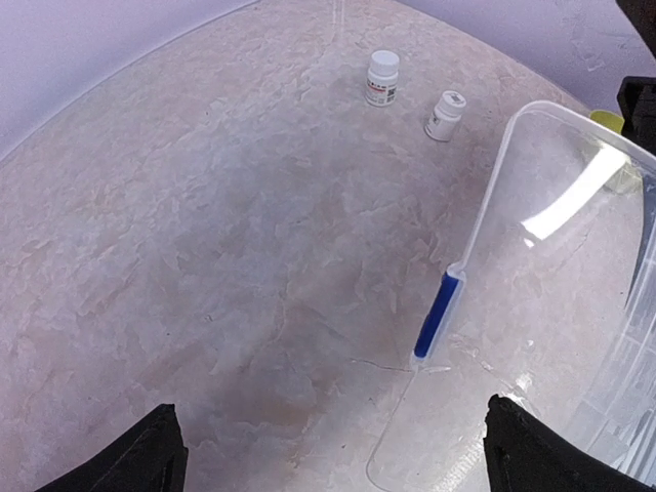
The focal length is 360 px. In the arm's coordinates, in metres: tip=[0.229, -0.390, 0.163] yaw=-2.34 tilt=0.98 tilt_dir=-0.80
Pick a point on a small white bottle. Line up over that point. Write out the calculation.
Small white bottle: pixel (383, 66)
Going straight down, the gripper lands at: (325, 431)
Gap right in the image ~ 0.063 m
Gap up in the image ~ 0.322 m
Image right, in the arm's axes = (cos(yaw), sin(yaw)) = (cos(-2.34), sin(-2.34)) = (-0.696, -0.718)
Image up, in the arm's axes = (-sin(yaw), cos(yaw)) = (0.718, -0.696)
Move = gap right * image right + gap up * image up = 0.063 * (-0.696, -0.718) + 0.322 * (0.718, -0.696) = (0.187, -0.269) m
Target = tip + move = (0.229, -0.390) + (0.187, -0.269) = (0.416, -0.659) m
Distance to move = sqrt(0.187**2 + (-0.269)**2) = 0.328 m
Lined up to begin with (within 0.02 m)? 0.328 >= 0.02, so no
